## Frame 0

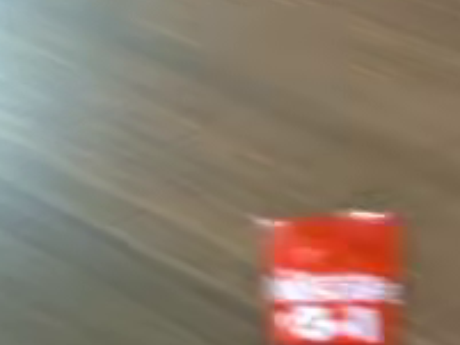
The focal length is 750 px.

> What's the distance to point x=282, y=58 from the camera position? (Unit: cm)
23 centimetres
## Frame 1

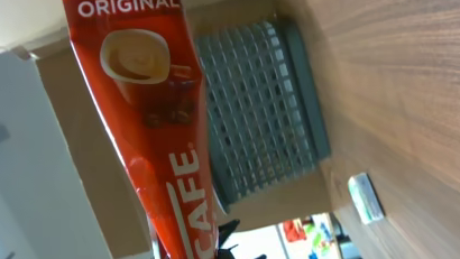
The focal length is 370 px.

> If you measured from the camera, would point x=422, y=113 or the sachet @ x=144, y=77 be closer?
the sachet @ x=144, y=77
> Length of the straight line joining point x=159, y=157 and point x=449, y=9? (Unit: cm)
25 centimetres
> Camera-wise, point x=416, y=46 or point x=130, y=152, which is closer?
point x=130, y=152
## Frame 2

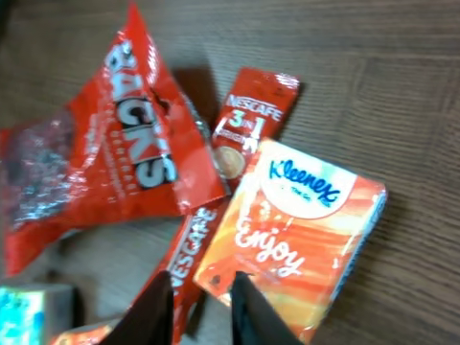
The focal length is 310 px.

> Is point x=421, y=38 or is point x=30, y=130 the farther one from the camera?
point x=30, y=130
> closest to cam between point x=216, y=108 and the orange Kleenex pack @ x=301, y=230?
the orange Kleenex pack @ x=301, y=230
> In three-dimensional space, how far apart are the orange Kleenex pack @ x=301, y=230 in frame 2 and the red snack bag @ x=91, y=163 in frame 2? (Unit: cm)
11 centimetres
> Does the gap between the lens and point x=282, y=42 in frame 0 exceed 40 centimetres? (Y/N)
N
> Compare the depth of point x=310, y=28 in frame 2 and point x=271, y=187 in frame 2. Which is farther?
point x=310, y=28 in frame 2
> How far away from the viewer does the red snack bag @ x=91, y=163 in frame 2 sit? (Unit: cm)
16 centimetres
